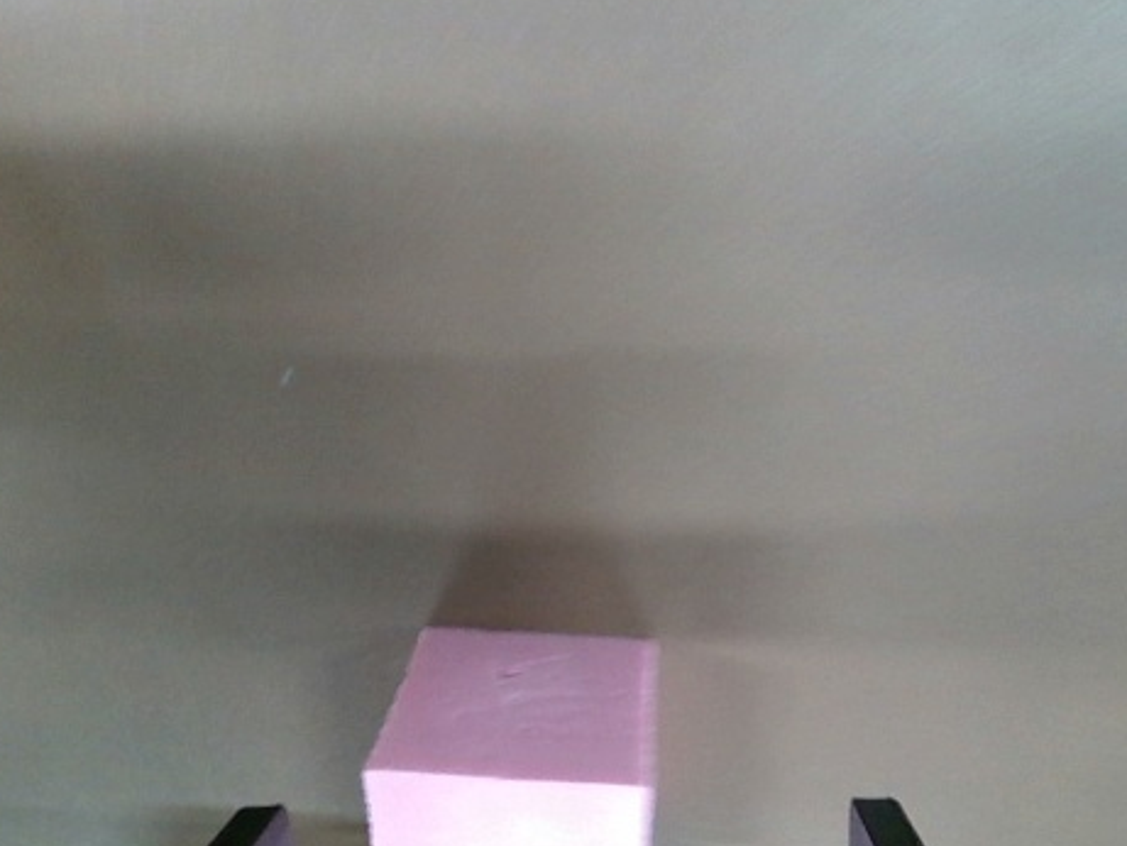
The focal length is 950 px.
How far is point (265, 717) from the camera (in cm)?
26.9
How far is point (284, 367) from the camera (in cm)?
22.9
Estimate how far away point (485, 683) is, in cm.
23.1
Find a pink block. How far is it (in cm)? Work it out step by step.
Location: (512, 764)
Endpoints: (368, 799), (652, 813)
Size in the image = √((652 - 368)² + (813 - 799)²) = 284 px
Physical size ≈ 6.0 cm
Distance = focal length · physical size / size in the image = 950 · 6.0 / 284 = 20.1 cm
